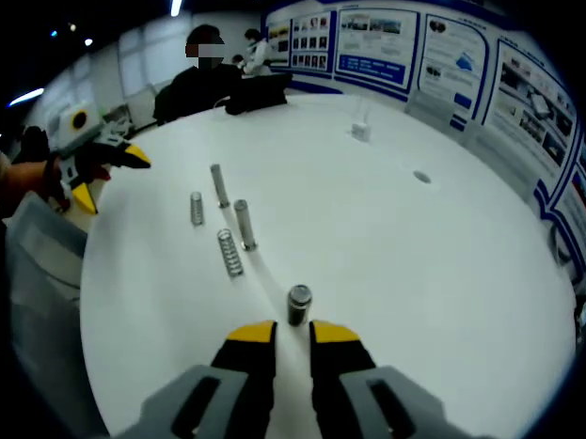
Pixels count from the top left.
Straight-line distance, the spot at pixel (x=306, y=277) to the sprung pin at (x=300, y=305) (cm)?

6.9

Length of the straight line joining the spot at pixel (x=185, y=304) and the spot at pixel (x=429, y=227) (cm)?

30.3

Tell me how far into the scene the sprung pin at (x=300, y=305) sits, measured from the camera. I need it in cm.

10.7

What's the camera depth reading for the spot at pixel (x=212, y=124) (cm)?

48.2

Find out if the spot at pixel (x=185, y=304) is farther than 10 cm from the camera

yes

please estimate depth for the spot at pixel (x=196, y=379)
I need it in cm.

4.6

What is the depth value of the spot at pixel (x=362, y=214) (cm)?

23.7

